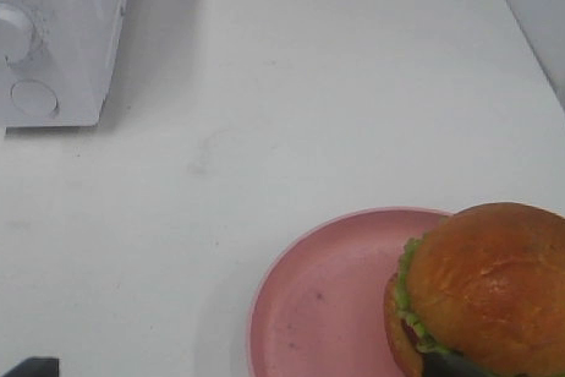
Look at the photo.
With the burger as reference, answer right or left: where is the round button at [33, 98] in the image?
=> left
Does the microwave at [20, 43] have to move left or right to be centred horizontally in the picture?
=> right
Is the round button thinner than 8.5 centimetres across? Reply YES or NO.
=> YES
Does the burger lie closer to the camera than the round button, or farther from it?
=> closer
